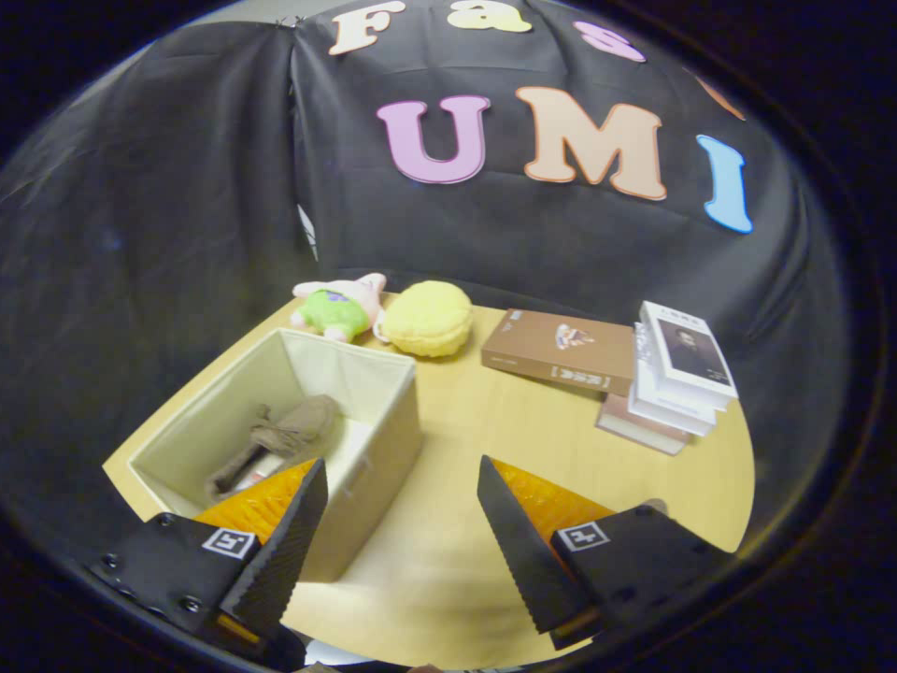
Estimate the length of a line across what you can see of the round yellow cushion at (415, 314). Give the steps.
Physical size: about 15.3 cm
Endpoints: (385, 308), (470, 327)
Size in pixels = sqrt((470 - 385)^2 + (327 - 308)^2) = 87 px
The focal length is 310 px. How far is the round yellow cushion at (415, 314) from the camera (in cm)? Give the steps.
Depth = focal length * physical size / size in pixels = 310 * 15.3 / 87 = 54.5 cm
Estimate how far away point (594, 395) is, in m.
0.435
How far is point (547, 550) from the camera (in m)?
0.064
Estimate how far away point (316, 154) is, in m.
0.728
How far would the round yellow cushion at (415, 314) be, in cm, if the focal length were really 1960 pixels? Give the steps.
Depth = focal length * physical size / size in pixels = 1960 * 15.3 / 87 = 344.7 cm
